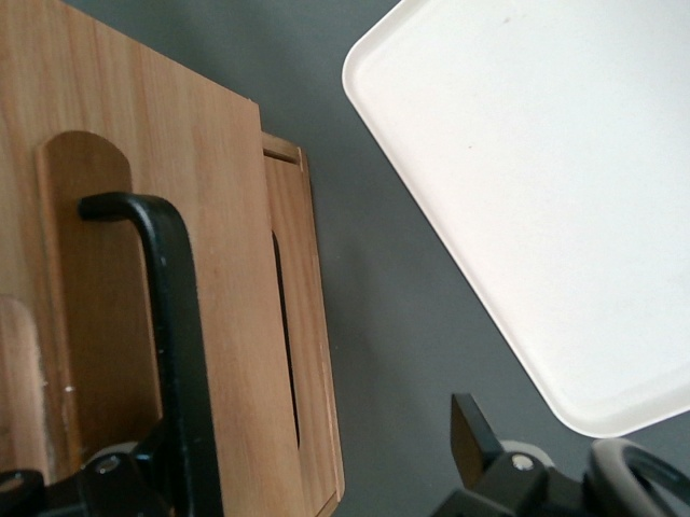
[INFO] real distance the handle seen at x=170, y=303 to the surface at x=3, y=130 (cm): 7.8
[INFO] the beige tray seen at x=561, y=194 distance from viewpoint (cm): 32.3
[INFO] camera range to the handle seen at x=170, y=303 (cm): 11.9
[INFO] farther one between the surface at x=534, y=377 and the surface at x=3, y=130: surface at x=534, y=377
